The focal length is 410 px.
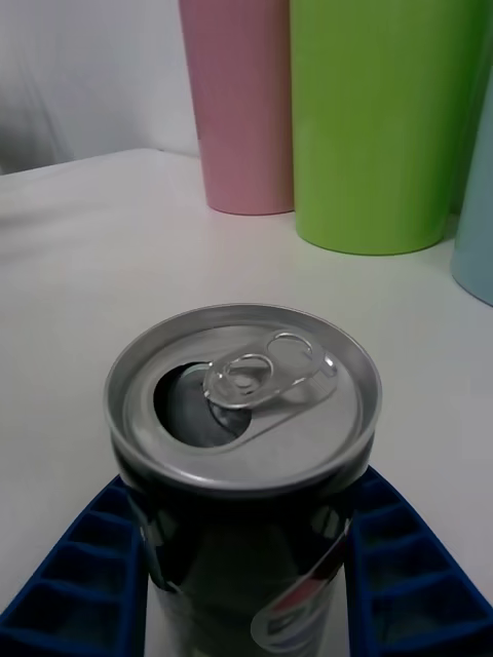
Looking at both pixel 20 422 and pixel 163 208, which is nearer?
pixel 20 422

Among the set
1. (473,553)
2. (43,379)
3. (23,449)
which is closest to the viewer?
(473,553)

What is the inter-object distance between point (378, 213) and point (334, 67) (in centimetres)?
11.7

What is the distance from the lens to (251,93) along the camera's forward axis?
400mm

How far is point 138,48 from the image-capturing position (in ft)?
2.517

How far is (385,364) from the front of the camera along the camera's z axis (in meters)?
0.240

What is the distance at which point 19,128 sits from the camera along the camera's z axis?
1602 millimetres

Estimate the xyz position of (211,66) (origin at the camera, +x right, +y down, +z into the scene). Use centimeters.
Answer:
(-3.2, -26.8, 40.4)

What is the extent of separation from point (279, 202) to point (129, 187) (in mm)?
287

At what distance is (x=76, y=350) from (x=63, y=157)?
1.323 m

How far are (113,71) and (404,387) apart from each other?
0.962 metres

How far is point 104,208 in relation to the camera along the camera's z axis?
21.53 inches

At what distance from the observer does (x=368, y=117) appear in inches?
12.03

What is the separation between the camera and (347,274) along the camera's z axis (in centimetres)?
33.9

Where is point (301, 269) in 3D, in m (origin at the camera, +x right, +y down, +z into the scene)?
(0.051, -0.054, 0.352)

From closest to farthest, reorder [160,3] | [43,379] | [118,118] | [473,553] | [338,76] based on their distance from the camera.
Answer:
[473,553] < [43,379] < [338,76] < [160,3] < [118,118]

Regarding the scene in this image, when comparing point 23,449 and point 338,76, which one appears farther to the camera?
point 338,76

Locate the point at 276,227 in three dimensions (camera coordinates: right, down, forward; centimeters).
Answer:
(3.8, -11.4, 44.1)

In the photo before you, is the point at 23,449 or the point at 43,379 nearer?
the point at 23,449

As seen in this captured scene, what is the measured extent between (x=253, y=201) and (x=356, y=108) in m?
0.181

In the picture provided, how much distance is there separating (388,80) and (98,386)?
0.291m

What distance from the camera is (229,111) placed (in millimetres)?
417

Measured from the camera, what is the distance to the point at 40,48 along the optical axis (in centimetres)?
112.0
